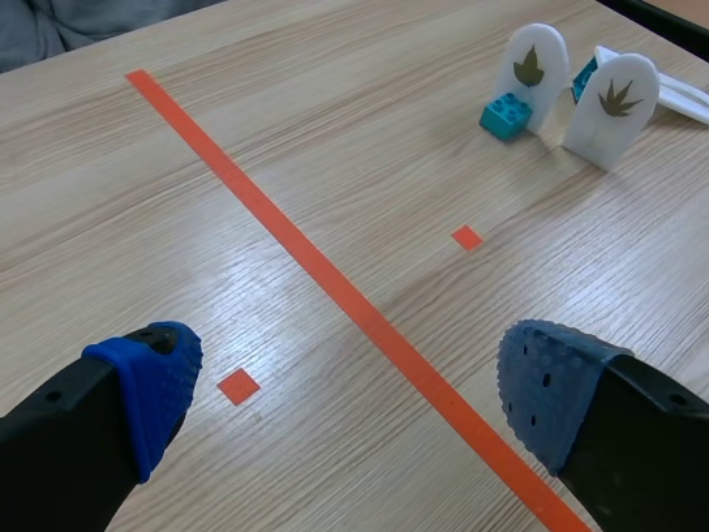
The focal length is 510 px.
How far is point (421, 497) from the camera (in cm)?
29.7
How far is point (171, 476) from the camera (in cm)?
29.4
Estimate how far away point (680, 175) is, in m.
0.454
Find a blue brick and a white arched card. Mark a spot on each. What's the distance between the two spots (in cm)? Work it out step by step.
Blue brick: at (506, 116), depth ~ 45.2 cm
White arched card: at (535, 72), depth ~ 44.7 cm
Gap across the image ~ 4.4 cm
Depth gap = 45.2 - 44.7 = 0.5 cm
Total distance = sqrt(gap across the image**2 + depth gap**2) = sqrt(4.4**2 + 0.5**2) = 4.4 cm
